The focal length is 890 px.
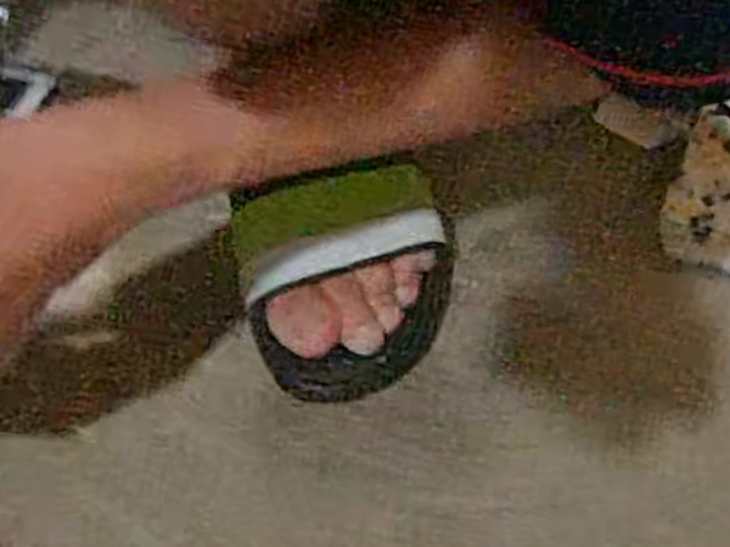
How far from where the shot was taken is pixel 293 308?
1.420 feet

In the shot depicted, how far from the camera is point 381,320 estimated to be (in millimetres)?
433

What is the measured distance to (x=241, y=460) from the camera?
0.404 meters

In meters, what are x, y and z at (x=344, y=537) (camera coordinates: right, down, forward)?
(-0.008, 0.112, 0.375)

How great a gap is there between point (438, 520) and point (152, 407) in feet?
0.471

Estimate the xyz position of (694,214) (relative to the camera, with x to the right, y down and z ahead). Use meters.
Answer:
(0.178, -0.032, 0.470)

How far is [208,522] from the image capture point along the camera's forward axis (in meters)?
0.386

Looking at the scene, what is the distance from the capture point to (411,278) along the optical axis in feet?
1.454

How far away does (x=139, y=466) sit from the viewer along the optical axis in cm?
40.6

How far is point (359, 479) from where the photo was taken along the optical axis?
1.290 ft

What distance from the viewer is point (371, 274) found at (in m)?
0.438

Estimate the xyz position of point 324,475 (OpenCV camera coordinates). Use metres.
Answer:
(-0.018, 0.089, 0.391)

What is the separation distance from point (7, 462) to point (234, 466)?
0.099m

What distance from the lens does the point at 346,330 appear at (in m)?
0.427

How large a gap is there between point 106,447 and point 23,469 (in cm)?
3.5

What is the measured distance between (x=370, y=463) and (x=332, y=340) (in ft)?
0.201

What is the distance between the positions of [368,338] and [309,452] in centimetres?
6.3
